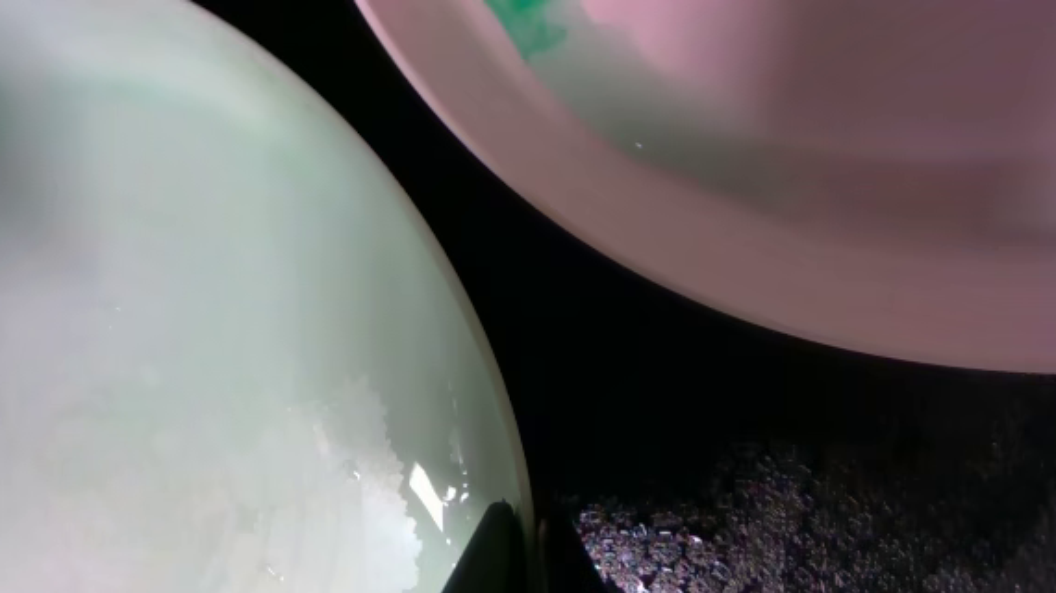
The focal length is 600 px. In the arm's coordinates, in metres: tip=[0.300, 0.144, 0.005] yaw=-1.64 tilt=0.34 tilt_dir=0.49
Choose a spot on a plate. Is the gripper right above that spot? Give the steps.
Plate: at (234, 443)
Going straight down, the gripper lands at: (536, 496)
Gap right in the image ≈ -0.059 m
Gap up in the image ≈ 0.009 m
Image right, in the arm's axes = (cos(yaw), sin(yaw)) = (cos(-1.64), sin(-1.64)) = (-0.069, -0.998)
Image up, in the arm's axes = (-sin(yaw), cos(yaw)) = (0.998, -0.069)
Move = gap right × image right + gap up × image up = -0.059 × (-0.069, -0.998) + 0.009 × (0.998, -0.069) = (0.013, 0.058) m
Goal = tip + move = (0.300, 0.144) + (0.013, 0.058) = (0.313, 0.202) m
Length of the move = √(0.013² + 0.058²) = 0.059 m
Lined up (within 0.02 m)? 0.059 ≥ 0.02, so no
